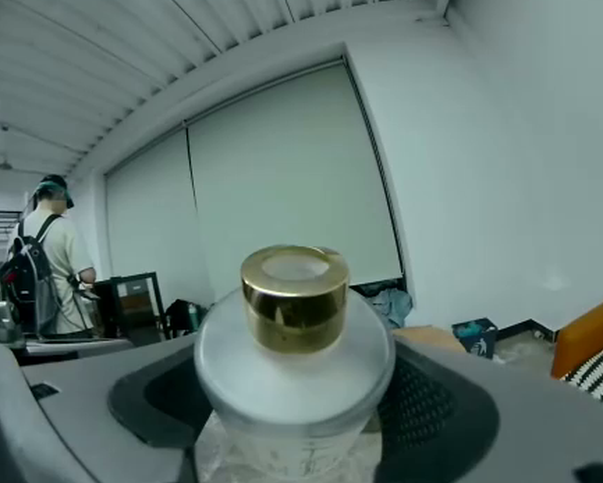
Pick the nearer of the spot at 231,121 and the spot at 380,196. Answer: the spot at 380,196
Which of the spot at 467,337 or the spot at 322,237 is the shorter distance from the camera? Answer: The spot at 467,337, by the look of it.
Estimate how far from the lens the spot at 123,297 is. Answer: The camera is 1.44 m from the spot at 123,297.
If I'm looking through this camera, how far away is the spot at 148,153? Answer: Roughly 2.18 m.
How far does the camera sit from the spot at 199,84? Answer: 1.66 m or so.
